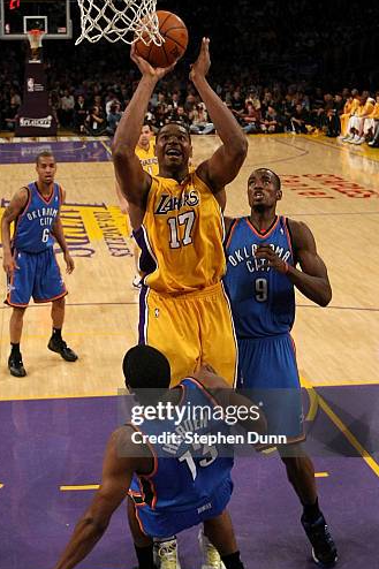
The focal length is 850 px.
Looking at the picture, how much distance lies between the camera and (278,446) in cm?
405

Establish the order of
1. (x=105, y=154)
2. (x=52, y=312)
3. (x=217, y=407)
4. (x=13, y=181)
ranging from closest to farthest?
(x=217, y=407)
(x=52, y=312)
(x=13, y=181)
(x=105, y=154)

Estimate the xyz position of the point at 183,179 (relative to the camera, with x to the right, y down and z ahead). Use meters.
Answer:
(-0.03, -0.47, 3.82)

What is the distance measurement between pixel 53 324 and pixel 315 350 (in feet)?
6.85

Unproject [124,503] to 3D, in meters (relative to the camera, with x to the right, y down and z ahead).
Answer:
(-0.35, 1.18, 4.52)

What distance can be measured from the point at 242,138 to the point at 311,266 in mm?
874

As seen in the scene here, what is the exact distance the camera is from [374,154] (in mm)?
18443

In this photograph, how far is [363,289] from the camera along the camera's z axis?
27.7ft

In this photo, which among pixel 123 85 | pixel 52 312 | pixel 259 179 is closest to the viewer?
pixel 259 179

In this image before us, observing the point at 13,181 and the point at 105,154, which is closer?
the point at 13,181

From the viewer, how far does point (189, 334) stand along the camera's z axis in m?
3.88

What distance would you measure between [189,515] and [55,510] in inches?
49.9

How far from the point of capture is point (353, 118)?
2071cm

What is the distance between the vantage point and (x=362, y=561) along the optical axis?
13.1ft

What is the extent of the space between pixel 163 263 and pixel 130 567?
4.73 feet

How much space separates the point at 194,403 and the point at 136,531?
77 cm

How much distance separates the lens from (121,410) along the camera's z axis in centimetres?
553

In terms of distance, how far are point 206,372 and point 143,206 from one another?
0.82 meters

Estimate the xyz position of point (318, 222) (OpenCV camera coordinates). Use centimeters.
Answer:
(174, -83, 1152)

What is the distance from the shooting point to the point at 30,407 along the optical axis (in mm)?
5718

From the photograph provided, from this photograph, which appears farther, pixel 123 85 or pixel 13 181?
pixel 123 85

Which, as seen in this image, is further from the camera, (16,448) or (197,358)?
(16,448)

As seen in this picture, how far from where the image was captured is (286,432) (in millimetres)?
4069
